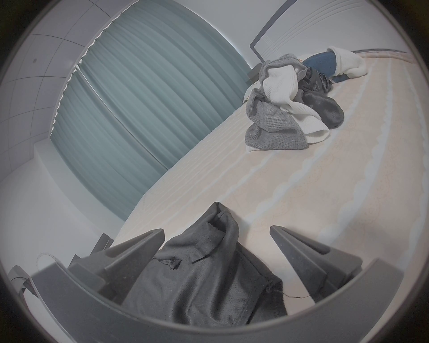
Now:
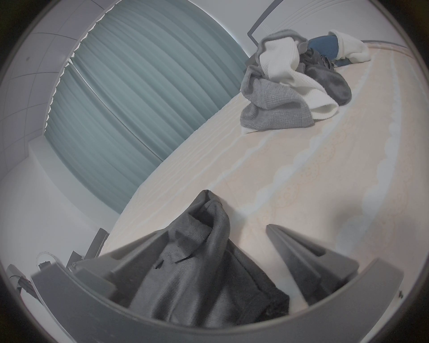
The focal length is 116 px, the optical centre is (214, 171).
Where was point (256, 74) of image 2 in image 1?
[260, 96]
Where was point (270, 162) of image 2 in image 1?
[270, 179]
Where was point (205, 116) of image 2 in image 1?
[209, 126]
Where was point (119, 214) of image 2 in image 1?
[123, 219]
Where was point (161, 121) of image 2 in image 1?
[166, 130]
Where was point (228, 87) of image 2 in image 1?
[231, 97]
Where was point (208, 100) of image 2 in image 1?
[212, 111]
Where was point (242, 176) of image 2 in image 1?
[247, 191]
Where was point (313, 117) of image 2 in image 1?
[307, 141]
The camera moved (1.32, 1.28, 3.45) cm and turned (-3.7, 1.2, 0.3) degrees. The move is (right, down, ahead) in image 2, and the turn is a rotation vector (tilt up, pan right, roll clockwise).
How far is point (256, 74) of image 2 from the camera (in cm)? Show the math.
In image 1: (260, 96)
Lens distortion: too large to triangulate
Depth by eye ≈ 18.7 cm
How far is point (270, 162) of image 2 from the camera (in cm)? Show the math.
In image 1: (270, 179)
Lens distortion: small
Without the rotation = (270, 179) rotated by (3.7, -1.2, -0.3) degrees = (267, 171)
Disparity in y = 171 - 162 = 9 px, too small to triangulate
Depth by eye ≈ 13.2 cm
